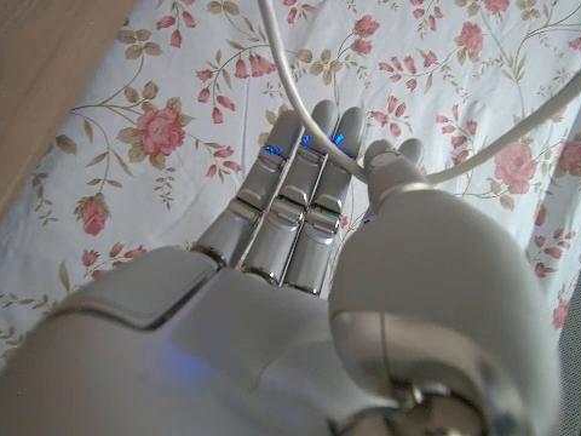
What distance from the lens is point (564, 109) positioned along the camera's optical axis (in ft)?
1.458

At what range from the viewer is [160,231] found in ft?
1.197

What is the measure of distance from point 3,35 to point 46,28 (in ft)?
0.128

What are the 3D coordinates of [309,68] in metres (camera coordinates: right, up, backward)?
(0.029, 0.202, -0.401)

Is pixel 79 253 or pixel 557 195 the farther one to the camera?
pixel 557 195

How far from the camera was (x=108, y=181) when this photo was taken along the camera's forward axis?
35.7 centimetres

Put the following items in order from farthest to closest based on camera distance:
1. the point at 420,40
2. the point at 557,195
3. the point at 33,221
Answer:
the point at 557,195 → the point at 420,40 → the point at 33,221

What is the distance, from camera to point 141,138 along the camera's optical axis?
36.4 cm

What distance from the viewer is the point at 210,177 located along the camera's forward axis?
37.6 cm

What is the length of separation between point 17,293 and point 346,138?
0.416 metres

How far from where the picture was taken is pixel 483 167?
43.1 cm

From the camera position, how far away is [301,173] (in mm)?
122

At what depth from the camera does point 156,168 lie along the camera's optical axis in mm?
366

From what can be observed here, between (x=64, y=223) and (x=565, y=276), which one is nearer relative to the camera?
(x=64, y=223)

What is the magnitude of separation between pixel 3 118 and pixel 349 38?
41.2 cm

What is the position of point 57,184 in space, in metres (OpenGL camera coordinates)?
(-0.276, 0.036, -0.347)

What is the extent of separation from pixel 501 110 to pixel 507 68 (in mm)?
71

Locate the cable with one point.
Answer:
(510, 139)
